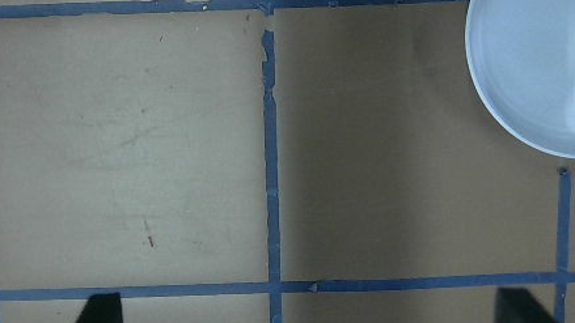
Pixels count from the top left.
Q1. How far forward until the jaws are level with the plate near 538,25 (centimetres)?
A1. 32.8cm

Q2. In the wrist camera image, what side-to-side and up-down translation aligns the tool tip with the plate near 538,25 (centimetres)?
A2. Right by 20.7cm, then up by 7.0cm

